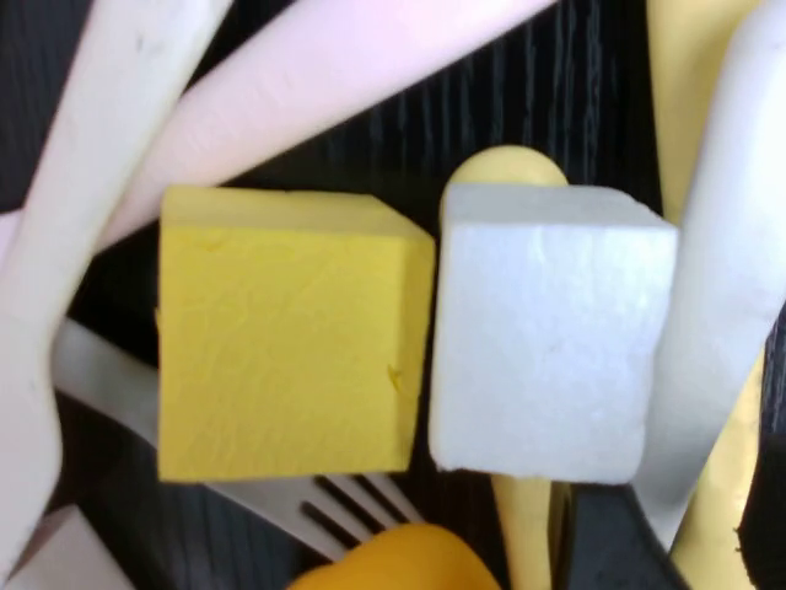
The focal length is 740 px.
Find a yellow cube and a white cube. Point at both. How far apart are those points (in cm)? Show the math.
Yellow cube: at (289, 338), depth: about 9.7 cm
White cube: at (547, 333), depth: about 9.4 cm
Gap in the image plane: about 3.3 cm
Depth gap = 9.7 - 9.4 = 0.3 cm
Distance = sqrt(gap in the image plane^2 + depth gap^2) = sqrt(3.3^2 + 0.3^2) = 3.3 cm
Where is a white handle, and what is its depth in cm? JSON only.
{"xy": [725, 271], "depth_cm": 10.7}
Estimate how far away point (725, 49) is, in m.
0.107
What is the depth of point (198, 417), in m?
0.096
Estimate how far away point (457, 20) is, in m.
0.109
